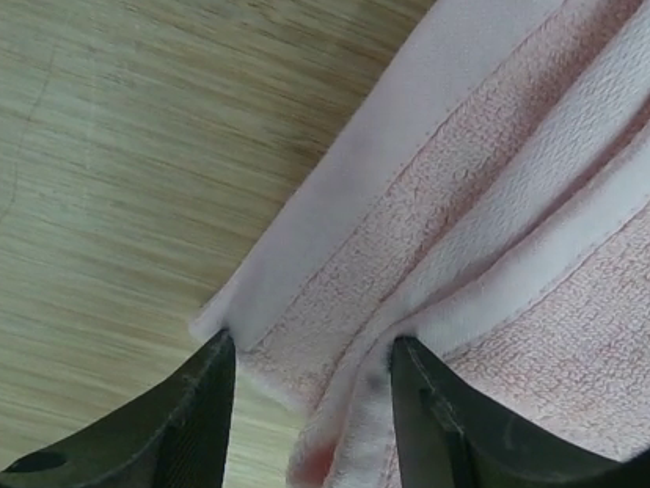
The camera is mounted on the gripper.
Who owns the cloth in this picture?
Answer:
The photo can't show who owns it, so I can't tell.
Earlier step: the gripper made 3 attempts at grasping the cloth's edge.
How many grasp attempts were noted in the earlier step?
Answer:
3 attempts
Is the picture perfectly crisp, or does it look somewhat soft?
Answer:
It looks somewhat soft, with fine detail slightly blurred.
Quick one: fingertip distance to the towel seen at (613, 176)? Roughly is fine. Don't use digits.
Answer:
Three inches.
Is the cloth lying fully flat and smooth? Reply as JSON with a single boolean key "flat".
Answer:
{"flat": false}
